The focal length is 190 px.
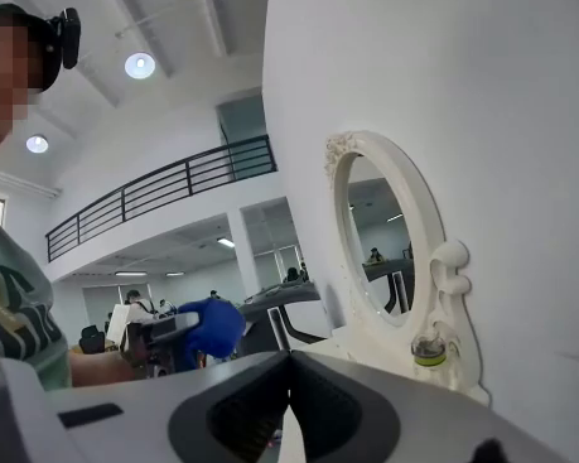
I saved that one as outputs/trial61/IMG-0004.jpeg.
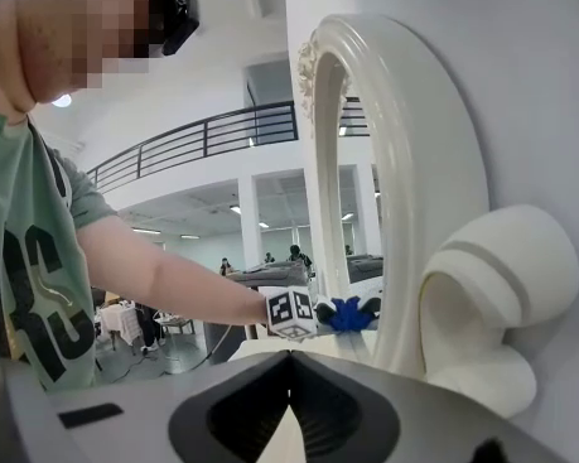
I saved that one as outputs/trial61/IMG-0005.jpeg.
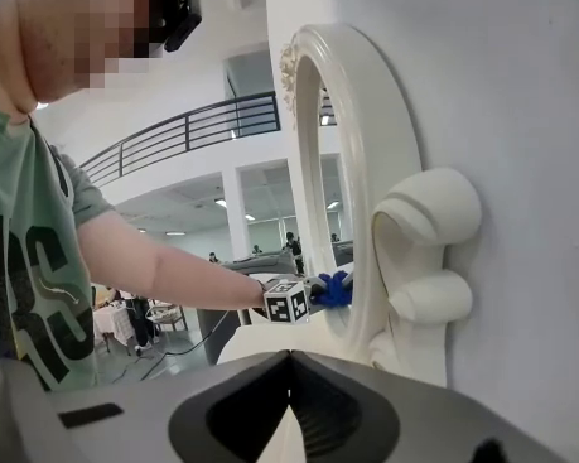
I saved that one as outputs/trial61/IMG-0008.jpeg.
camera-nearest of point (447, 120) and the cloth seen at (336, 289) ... point (447, 120)
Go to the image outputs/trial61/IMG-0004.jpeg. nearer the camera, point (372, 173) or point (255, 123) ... point (372, 173)
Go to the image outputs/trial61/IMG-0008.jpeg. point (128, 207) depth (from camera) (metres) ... 2.98
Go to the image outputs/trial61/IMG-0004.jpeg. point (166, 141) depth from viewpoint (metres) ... 3.12
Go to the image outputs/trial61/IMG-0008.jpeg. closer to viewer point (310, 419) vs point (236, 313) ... point (310, 419)
